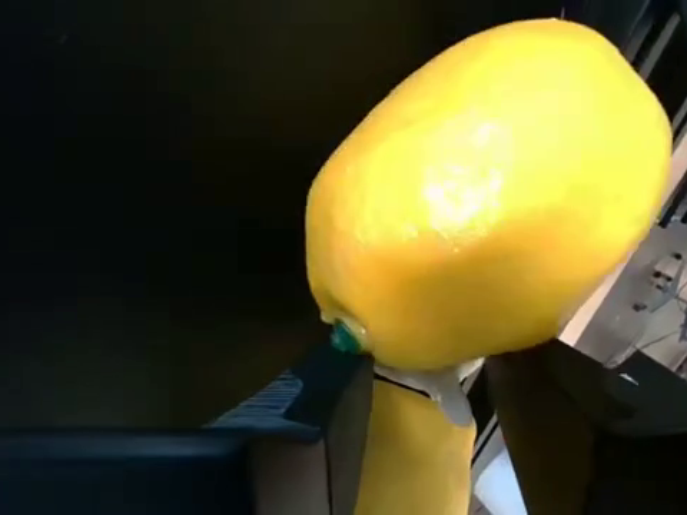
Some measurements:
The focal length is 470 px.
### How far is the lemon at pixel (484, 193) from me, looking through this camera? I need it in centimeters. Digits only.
6.4

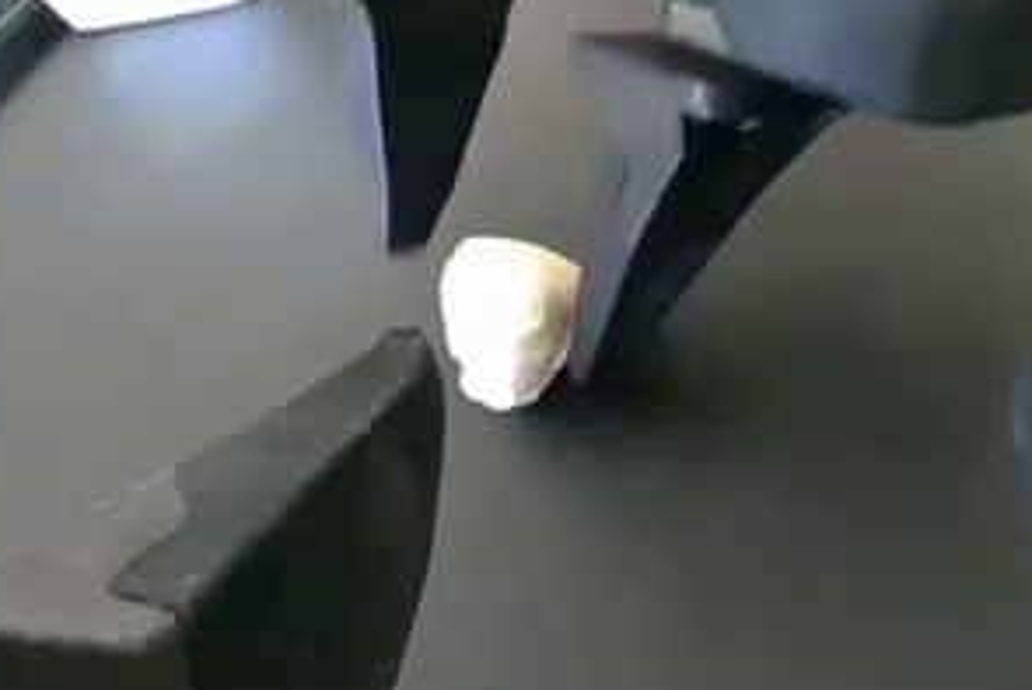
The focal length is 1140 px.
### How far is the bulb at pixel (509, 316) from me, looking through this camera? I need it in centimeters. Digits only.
20.3

